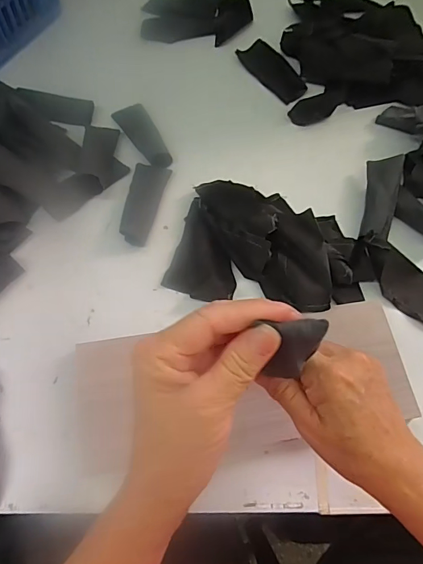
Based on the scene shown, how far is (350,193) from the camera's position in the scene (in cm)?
49.5

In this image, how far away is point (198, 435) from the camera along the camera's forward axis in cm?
18.9

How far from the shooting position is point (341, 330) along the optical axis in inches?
16.37

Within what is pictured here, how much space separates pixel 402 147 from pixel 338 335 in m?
0.278

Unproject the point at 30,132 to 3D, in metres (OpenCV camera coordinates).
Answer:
(-0.192, -0.159, 0.429)

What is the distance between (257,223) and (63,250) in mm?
218

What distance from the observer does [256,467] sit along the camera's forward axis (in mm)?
368

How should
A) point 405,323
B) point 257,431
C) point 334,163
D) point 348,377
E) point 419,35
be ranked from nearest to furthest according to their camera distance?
1. point 348,377
2. point 257,431
3. point 405,323
4. point 334,163
5. point 419,35

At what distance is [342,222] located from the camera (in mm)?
477

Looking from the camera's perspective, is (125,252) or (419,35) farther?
(419,35)

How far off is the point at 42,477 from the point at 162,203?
309 mm

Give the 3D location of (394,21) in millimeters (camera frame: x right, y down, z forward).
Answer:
(274, -389, 605)

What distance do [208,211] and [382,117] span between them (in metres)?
0.279

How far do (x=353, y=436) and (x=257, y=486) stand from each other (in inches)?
6.05

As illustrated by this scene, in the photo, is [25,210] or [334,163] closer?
[25,210]

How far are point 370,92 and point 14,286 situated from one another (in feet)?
1.646

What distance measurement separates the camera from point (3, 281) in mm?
431

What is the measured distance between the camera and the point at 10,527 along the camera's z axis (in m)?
0.679

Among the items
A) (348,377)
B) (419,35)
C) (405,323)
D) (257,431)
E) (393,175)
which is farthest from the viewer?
(419,35)

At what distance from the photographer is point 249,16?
2.018 ft

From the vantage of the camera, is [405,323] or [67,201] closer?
[405,323]

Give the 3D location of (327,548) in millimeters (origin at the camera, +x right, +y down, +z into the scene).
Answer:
(142, 325, 493)

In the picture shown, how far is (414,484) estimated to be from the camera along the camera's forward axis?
0.799 ft
